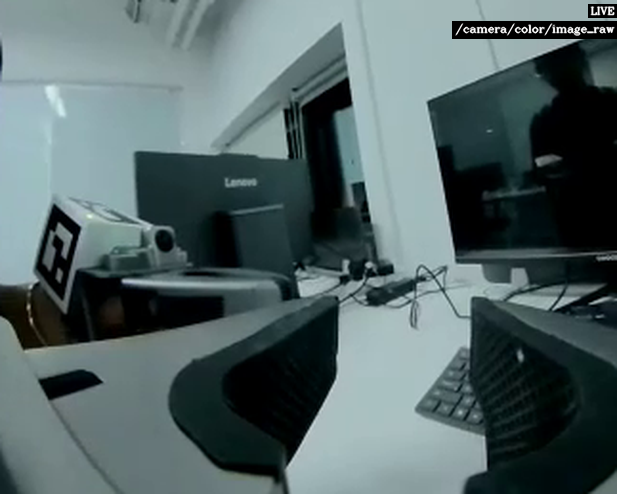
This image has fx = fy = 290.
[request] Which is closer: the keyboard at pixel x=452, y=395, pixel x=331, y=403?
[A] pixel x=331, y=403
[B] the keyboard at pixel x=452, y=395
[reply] B
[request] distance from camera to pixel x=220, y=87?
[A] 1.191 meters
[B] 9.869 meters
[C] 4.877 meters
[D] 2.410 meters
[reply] D
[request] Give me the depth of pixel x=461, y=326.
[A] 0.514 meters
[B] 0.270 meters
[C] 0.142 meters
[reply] A
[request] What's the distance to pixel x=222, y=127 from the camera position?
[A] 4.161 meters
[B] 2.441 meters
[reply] B
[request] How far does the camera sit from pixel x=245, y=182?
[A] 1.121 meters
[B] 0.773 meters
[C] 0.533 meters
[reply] B
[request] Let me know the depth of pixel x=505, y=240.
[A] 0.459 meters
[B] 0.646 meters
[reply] A
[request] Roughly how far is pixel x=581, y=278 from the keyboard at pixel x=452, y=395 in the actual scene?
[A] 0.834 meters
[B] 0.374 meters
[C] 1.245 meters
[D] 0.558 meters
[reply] B
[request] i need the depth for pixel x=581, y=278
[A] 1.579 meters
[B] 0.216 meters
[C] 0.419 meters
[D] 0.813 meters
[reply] C
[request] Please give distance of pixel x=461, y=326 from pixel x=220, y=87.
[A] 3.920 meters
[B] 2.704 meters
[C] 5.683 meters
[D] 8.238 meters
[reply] B
